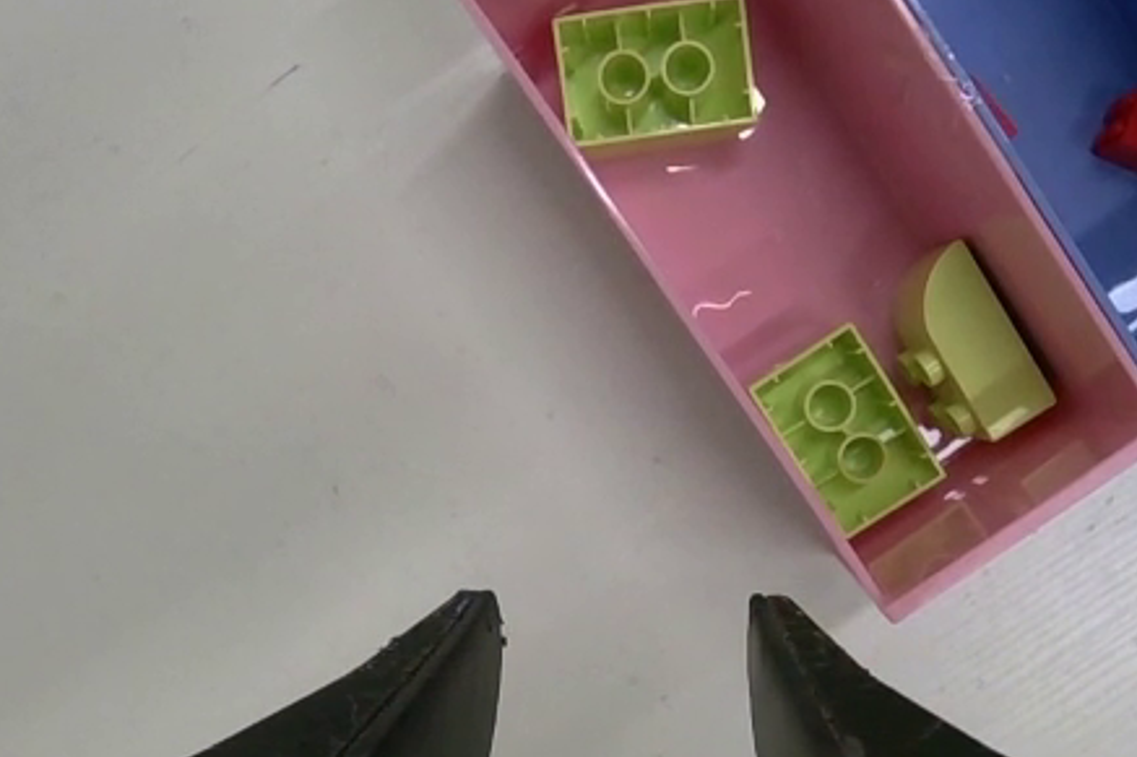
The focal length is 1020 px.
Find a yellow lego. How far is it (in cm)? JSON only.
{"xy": [969, 357], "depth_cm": 24.9}
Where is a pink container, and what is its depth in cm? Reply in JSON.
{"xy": [779, 235], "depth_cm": 27.7}
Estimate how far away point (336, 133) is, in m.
0.28
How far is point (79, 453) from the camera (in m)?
0.29
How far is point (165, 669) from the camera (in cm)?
29.7
